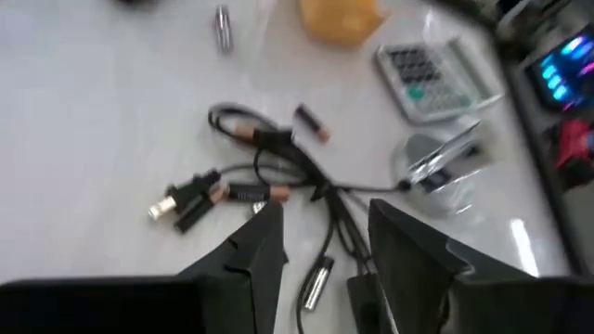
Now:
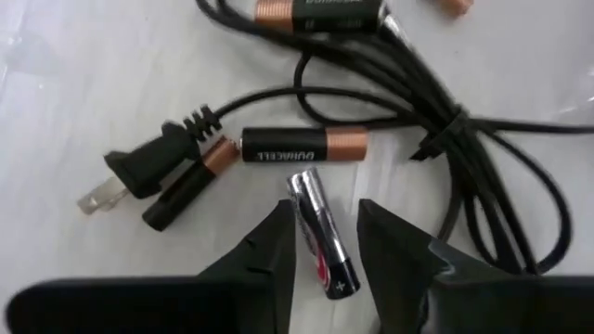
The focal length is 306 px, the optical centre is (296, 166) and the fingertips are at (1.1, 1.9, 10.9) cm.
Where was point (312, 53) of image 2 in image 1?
[263, 147]
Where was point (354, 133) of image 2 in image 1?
[283, 187]
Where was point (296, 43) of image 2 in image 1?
[254, 143]
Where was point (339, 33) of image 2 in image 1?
[274, 142]
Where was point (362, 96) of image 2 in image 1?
[285, 170]
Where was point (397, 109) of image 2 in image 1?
[301, 177]
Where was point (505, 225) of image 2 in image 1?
[356, 236]
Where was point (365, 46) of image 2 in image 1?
[286, 148]
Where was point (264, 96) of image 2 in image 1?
[239, 167]
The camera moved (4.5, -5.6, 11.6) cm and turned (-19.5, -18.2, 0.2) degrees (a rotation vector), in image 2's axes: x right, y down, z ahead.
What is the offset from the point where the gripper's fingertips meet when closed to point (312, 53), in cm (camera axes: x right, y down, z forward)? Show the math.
In image 1: (263, 147)
Lens distortion: small
Corrected for the turn = (263, 147) rotated by (19.5, 18.2, -0.2) degrees = (363, 33)
Parallax in x = 363 - 312 = 51 px
Pixels from centre = 363 - 296 = 67 px
Depth = (focal length * move right - pixels from centre * move ahead) / parallax = (306 * 4.5 - 67 * 11.6) / 51 = (1377 - 777.2) / 51 = 599.8 / 51 = 11.8 cm
Right of the camera = (x - centre x) * depth / focal length = (312 - 296) * 11.8 / 306 = 0.6 cm
Down from the camera = (y - centre y) * depth / focal length = (53 - 166) * 11.8 / 306 = -4.4 cm
From the fingertips = (right, down, depth) - fingertips = (0.6, -4.4, 11.8) - (1.1, 1.9, 10.9) = (-0.5, -6.3, 0.9) cm
Between the fingers? no
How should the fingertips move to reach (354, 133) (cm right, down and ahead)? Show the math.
In image 1: (283, 187)
Lens distortion: small
Corrected for the turn = (283, 187) rotated by (19.5, 18.2, -0.2) degrees = (385, 78)
Parallax in y = 78 - 133 = -55 px
Pixels from centre = 78 - 166 = -88 px
Depth = (focal length * move down - pixels from centre * move ahead) / parallax = (306 * (-5.6) - (-88) * 11.6) / (-55) = (-1713.6 - (-1020.8)) / (-55) = -692.8 / (-55) = 12.6 cm
Right of the camera = (x - centre x) * depth / focal length = (354 - 296) * 12.6 / 306 = 2.4 cm
Down from the camera = (y - centre y) * depth / focal length = (133 - 166) * 12.6 / 306 = -1.4 cm
From the fingertips = (right, down, depth) - fingertips = (2.4, -1.4, 12.6) - (1.1, 1.9, 10.9) = (1.3, -3.3, 1.7) cm
Between the fingers? no
